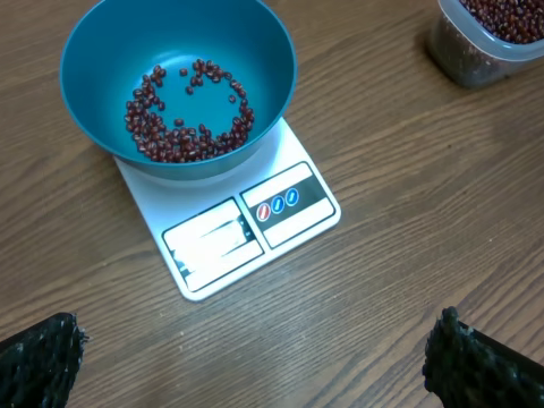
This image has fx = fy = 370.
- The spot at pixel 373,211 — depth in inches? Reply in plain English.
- The spot at pixel 373,211 lies at roughly 13.5 in from the camera.
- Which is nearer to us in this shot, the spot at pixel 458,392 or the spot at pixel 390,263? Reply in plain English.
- Between the spot at pixel 458,392 and the spot at pixel 390,263, the one closer to the camera is the spot at pixel 458,392.
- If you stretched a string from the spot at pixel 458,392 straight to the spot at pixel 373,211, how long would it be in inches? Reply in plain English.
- As the crow flies, the spot at pixel 458,392 to the spot at pixel 373,211 is 10.4 in.
